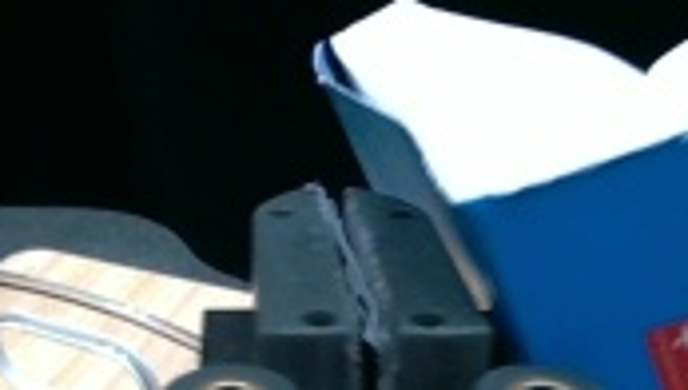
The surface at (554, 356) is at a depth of 0.094 metres.
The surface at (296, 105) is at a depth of 1.270 metres.
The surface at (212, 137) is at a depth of 1.322 metres.
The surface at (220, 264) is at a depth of 1.433 metres.
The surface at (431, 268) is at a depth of 0.096 metres.
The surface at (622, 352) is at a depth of 0.094 metres.
